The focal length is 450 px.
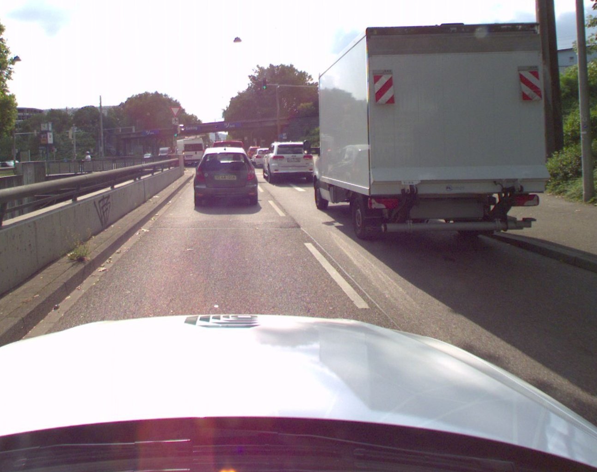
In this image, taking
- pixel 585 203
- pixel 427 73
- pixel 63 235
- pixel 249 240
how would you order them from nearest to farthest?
pixel 63 235, pixel 427 73, pixel 249 240, pixel 585 203

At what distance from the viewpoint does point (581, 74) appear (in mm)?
19827

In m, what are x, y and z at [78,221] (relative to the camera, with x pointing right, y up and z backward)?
(-3.25, 0.16, -6.25)

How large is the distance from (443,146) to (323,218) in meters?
3.54

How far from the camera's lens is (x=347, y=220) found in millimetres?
8572

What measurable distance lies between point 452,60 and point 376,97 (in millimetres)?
1210

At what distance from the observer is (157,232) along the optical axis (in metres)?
8.07

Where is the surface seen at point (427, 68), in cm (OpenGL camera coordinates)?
(184, 240, -664)

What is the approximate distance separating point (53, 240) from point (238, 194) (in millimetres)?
7089

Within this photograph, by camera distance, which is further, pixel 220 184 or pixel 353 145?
pixel 220 184

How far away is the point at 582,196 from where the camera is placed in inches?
427

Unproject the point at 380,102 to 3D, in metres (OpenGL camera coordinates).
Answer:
(1.17, 1.92, -6.68)

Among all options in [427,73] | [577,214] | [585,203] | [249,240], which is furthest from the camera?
[585,203]

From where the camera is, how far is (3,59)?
32.9 meters

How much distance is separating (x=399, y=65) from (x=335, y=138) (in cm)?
194

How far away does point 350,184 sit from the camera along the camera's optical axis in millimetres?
7405

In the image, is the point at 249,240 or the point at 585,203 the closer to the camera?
the point at 249,240

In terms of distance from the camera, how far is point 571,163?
10933 millimetres

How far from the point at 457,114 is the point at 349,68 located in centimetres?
168

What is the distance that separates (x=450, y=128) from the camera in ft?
22.4

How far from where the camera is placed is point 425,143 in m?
6.83

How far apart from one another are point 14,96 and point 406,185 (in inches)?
1545

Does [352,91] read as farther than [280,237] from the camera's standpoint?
No
